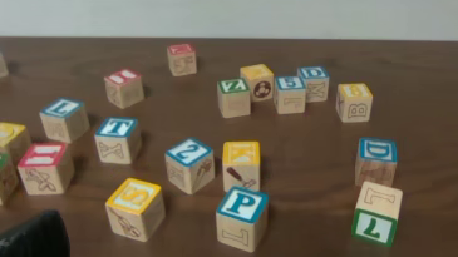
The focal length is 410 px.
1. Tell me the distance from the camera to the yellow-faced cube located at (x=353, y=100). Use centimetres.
42.5 centimetres
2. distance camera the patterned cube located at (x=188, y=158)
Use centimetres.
33.3 centimetres
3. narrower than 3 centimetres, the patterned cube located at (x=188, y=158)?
No
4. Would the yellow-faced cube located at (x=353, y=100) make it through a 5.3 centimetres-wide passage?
Yes
